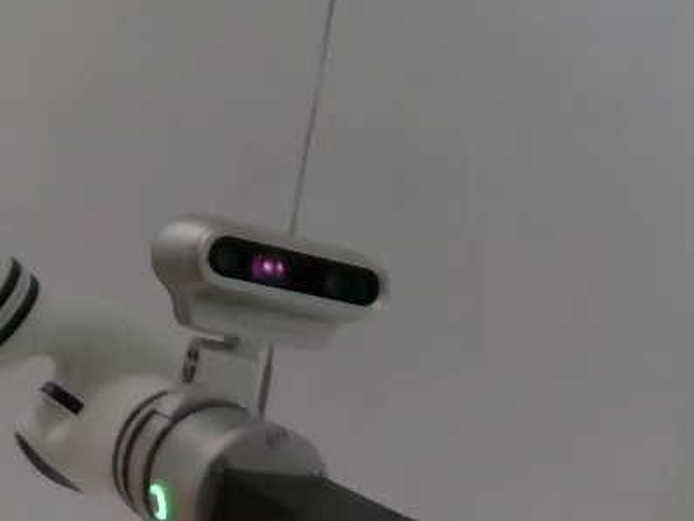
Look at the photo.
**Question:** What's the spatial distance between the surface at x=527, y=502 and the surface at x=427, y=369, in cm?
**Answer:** Estimated: 12.7cm.

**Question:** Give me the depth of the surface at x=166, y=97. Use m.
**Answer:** Estimated at 0.740m.

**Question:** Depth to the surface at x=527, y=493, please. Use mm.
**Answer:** Around 804mm.

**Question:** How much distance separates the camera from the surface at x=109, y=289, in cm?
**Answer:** 74.2cm or so.

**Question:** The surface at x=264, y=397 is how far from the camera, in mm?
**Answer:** It's about 767mm away.

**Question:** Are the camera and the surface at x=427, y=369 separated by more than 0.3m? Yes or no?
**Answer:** Yes

